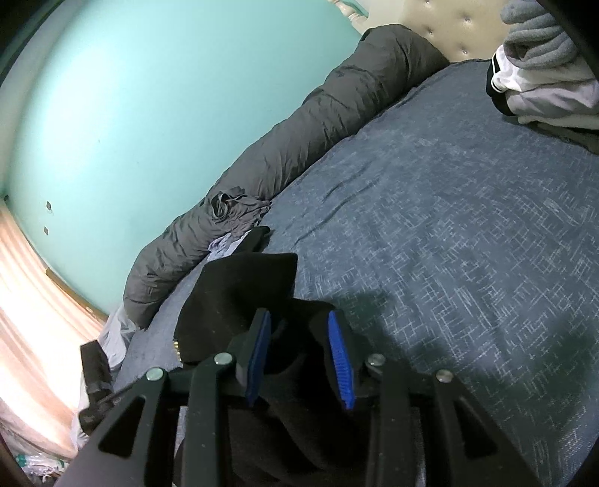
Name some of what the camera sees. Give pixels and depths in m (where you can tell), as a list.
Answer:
- turquoise wall (149, 93): 0.745 m
- black garment (239, 292)

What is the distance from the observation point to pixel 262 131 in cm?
92.7

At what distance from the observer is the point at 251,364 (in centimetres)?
7.3

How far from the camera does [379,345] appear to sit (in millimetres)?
189

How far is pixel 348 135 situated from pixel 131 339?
4.781ft

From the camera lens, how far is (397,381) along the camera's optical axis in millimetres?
63

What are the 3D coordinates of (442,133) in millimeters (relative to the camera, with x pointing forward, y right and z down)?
(313, 259, -220)

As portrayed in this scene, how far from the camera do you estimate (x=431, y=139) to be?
0.329m

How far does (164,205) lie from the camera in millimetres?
1067

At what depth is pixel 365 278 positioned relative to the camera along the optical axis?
0.838 ft

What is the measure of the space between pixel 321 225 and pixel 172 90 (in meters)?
1.045

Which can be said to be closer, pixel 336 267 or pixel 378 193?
pixel 336 267

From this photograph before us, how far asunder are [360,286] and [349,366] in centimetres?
18.8

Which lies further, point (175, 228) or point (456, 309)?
point (175, 228)

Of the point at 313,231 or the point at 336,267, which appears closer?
the point at 336,267

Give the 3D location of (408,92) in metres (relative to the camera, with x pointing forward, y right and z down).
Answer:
(0.529, 0.345, -0.516)

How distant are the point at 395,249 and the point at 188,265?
80.8 cm

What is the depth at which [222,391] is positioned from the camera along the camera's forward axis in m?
0.061
